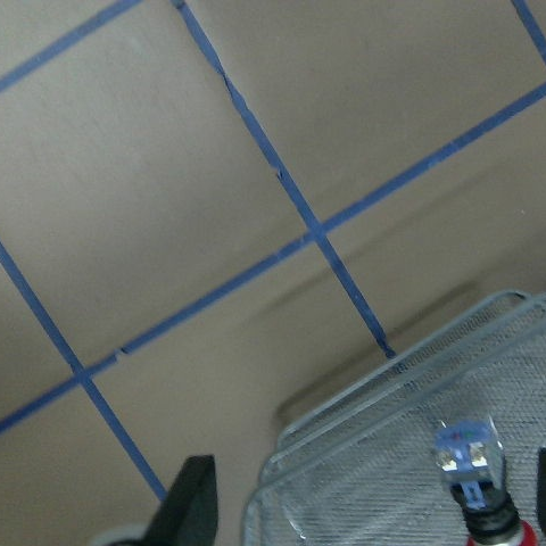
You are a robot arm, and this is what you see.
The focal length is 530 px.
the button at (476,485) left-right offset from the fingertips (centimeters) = right 7.7
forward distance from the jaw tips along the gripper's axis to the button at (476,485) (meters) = 0.166
